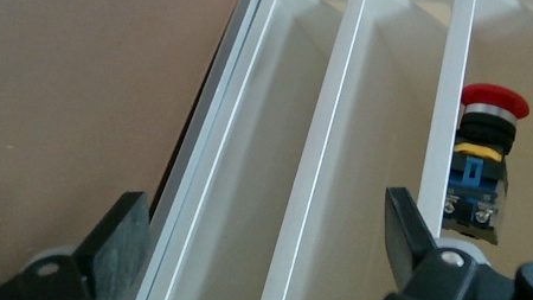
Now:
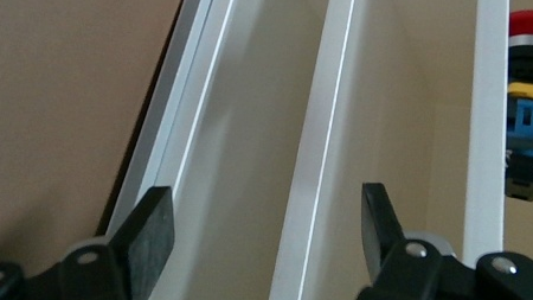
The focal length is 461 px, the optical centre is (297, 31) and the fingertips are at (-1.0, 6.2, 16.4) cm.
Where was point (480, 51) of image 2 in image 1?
[436, 116]
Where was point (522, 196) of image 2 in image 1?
[469, 234]
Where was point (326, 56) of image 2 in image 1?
[323, 102]
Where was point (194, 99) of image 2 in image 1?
[220, 133]
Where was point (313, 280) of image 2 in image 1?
[299, 283]
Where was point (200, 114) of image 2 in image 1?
[223, 146]
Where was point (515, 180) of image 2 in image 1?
[458, 221]
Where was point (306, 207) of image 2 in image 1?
[298, 220]
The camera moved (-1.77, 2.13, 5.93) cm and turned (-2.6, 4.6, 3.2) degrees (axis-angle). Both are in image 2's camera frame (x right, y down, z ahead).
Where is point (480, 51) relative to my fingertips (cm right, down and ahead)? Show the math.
Same point in image 1: (436, 116)
Lens distortion: small
Without the rotation = (436, 116) rotated by (2.6, -4.6, -3.2) degrees = (399, 86)
Disparity in x = 399 - 480 = -81 px
Pixels from centre = 399 - 297 = 102 px
Depth = (focal length × move right - pixels from centre × move ahead) / disparity = (461 × (-1.77) - 102 × 5.93) / (-81) = (-815.97 - 604.86) / (-81) = -1420.83 / (-81) = 17.5 cm
Right of the camera = (x - centre x) × depth / focal length = (480 - 297) × 17.5 / 461 = 6.9 cm
Down from the camera = (y - centre y) × depth / focal length = (51 - 31) × 17.5 / 461 = 0.8 cm
From the fingertips = (right, down, depth) - fingertips = (6.9, 0.8, 17.5) - (-1.0, 6.2, 16.4) = (7.9, -5.4, 1.1) cm
Between the fingers? no
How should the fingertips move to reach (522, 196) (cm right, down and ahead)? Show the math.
Same point in image 1: (469, 234)
Lens distortion: small
Without the rotation = (469, 234) rotated by (2.6, -4.6, -3.2) degrees = (435, 196)
Disparity in x = 435 - 522 = -87 px
Pixels from centre = 435 - 297 = 138 px
Depth = (focal length × move right - pixels from centre × move ahead) / disparity = (461 × (-1.77) - 138 × 5.93) / (-87) = (-815.97 - 818.34) / (-87) = -1634.31 / (-87) = 18.8 cm
Right of the camera ≈ 9.3 cm
Down from the camera ≈ 6.8 cm
From the fingertips = (right, down, depth) - fingertips = (9.3, 6.8, 18.8) - (-1.0, 6.2, 16.4) = (10.3, 0.6, 2.4) cm
Between the fingers? no
